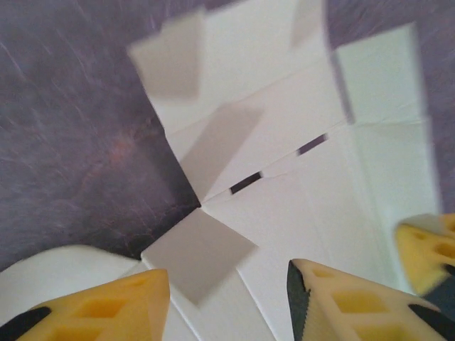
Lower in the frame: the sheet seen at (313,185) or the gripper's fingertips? The gripper's fingertips.
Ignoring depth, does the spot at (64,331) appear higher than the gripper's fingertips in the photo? No.
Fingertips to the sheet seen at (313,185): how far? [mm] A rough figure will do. Roughly 94 millimetres.
